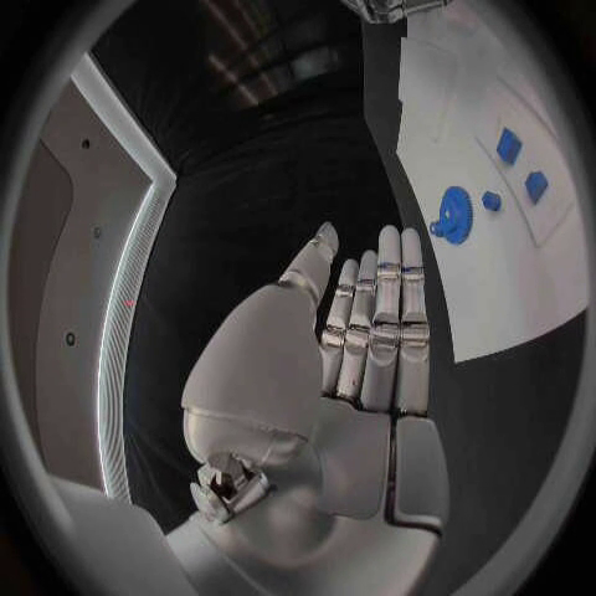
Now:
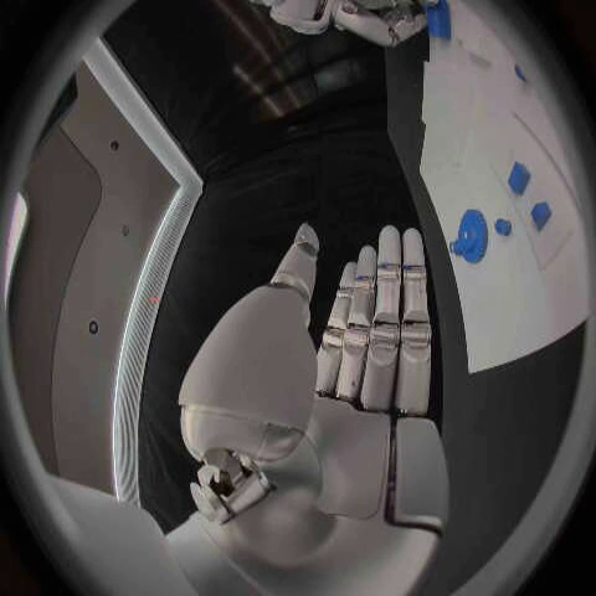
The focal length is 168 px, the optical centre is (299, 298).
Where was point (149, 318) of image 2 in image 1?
[126, 323]
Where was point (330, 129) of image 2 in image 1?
[307, 117]
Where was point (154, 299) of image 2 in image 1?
[130, 302]
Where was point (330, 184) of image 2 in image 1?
[306, 172]
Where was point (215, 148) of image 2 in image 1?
[188, 140]
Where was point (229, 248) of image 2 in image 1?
[203, 244]
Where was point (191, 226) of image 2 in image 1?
[165, 223]
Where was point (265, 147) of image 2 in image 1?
[239, 137]
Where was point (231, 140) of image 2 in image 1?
[205, 132]
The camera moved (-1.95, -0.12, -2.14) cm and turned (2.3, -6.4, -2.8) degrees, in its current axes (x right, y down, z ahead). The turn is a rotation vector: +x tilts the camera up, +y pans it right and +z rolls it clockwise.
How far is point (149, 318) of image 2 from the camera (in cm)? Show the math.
Match in image 1: (126, 323)
Lens distortion: too large to triangulate
Depth ≈ 116.4 cm
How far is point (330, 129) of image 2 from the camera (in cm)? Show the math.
Match in image 1: (307, 117)
Lens distortion: too large to triangulate
Depth ≈ 100.7 cm
